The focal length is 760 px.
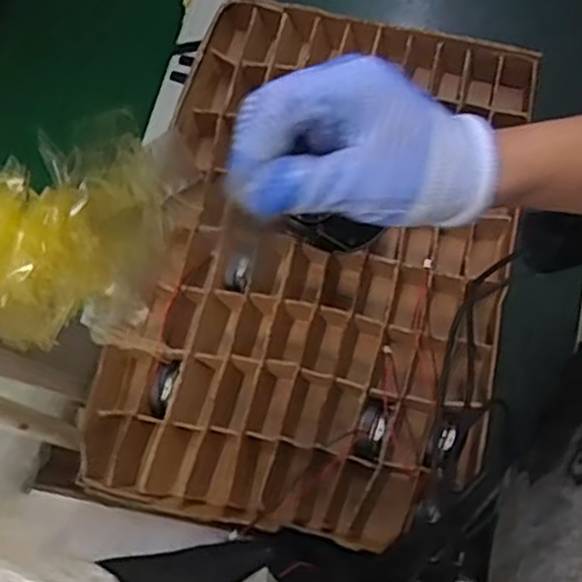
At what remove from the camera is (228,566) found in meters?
0.57

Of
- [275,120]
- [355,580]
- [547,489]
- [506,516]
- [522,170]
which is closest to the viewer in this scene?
[275,120]

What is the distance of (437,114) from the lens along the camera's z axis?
32.6 centimetres

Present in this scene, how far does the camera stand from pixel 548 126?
36.7 centimetres

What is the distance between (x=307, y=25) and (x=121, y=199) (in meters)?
0.45

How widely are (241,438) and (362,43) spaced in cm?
39.7

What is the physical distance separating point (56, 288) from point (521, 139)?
0.23m

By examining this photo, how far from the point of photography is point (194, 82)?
70.4 centimetres

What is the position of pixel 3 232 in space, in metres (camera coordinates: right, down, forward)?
(-0.132, -0.027, 0.356)

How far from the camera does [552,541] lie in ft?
1.28

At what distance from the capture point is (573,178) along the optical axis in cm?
35.9

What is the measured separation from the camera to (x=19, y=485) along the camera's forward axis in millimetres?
632

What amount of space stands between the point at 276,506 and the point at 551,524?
0.26 m

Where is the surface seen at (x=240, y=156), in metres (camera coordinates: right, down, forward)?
(-0.021, -0.055, 0.309)

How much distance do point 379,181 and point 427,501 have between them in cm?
36.6

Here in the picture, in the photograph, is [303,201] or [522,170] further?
[522,170]

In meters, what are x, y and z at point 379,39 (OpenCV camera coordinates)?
(0.087, -0.248, 0.728)

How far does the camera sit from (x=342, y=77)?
303 millimetres

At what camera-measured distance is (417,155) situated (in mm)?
315

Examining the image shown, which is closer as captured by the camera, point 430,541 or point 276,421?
point 430,541

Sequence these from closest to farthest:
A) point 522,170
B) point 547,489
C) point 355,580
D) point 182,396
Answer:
1. point 522,170
2. point 547,489
3. point 355,580
4. point 182,396

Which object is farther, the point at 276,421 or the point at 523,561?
the point at 276,421

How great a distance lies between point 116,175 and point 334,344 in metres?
0.37
